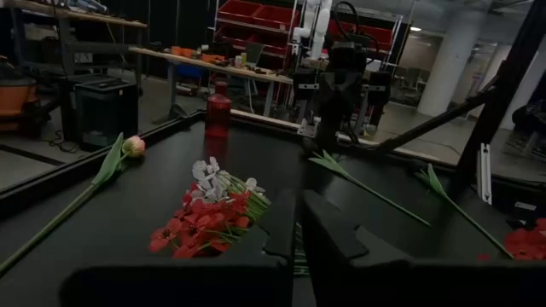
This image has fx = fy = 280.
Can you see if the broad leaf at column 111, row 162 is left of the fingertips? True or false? true
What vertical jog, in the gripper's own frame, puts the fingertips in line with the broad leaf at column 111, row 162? 0.098 m down
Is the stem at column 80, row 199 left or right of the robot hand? left
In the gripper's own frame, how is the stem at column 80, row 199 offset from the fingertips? 0.269 m left / 0.123 m down / 0.224 m forward
